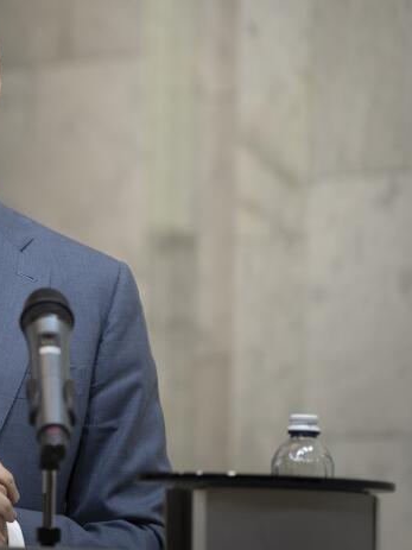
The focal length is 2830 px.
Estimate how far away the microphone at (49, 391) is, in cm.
408.6
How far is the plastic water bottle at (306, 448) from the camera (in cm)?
825.8
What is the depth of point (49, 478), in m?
4.111
